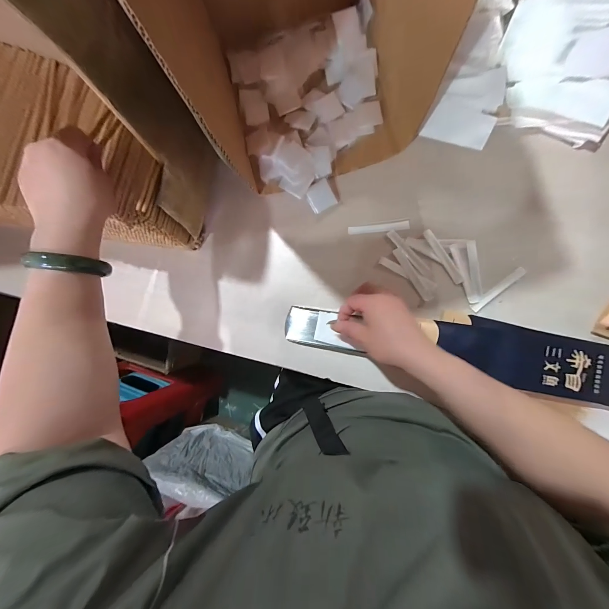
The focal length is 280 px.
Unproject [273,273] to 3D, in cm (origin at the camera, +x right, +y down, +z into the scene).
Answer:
(-5.1, -5.1, 45.0)

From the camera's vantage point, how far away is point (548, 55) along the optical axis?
371 mm

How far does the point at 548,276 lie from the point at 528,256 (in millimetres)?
39

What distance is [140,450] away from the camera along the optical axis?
0.836m

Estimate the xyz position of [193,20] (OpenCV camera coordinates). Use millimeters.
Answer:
(-154, -392, 382)

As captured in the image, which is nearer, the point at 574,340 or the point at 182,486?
the point at 574,340

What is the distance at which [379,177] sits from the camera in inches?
17.11

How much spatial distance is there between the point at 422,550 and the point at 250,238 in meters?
0.426

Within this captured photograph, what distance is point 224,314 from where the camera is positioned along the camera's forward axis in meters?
0.449

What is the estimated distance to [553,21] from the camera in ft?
1.171

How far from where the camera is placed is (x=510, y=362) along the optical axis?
14.60 inches

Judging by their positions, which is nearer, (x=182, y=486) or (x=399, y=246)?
(x=399, y=246)

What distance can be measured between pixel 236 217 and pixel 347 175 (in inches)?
7.52

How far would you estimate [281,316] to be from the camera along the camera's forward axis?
43.9cm

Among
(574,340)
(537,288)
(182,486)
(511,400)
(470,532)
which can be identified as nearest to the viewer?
(470,532)

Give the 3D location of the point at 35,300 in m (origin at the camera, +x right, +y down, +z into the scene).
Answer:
(-0.245, -0.003, 0.252)

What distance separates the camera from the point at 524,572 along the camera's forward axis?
0.172m

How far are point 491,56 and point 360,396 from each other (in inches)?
20.89

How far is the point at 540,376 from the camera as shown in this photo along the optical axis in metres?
0.360

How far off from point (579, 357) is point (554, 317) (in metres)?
0.058

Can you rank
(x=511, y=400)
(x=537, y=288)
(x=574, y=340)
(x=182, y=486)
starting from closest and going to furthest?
(x=511, y=400) → (x=574, y=340) → (x=537, y=288) → (x=182, y=486)

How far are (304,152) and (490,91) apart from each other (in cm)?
27.5
